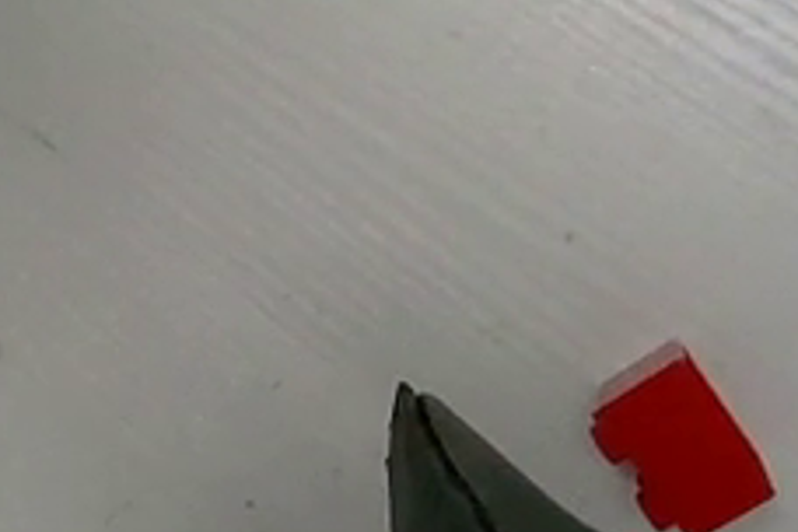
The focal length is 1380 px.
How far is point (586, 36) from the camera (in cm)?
29.2
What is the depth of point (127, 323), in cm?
32.6
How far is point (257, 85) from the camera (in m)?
0.313
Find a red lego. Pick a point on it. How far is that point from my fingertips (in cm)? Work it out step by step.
Where the fingertips would meet: pixel (173, 422), depth ≈ 14.9 cm
Red lego: pixel (663, 421), depth ≈ 27.0 cm
Forward = object depth − fingertip depth = 27.0 − 14.9 = 12.1 cm
Right of the fingertips ≈ 9.1 cm
Down from the fingertips ≈ 1.4 cm
Straight-line distance = √(forward² + right² + down²) = √(12.1² + 9.1² + 1.4²) = 15.2 cm
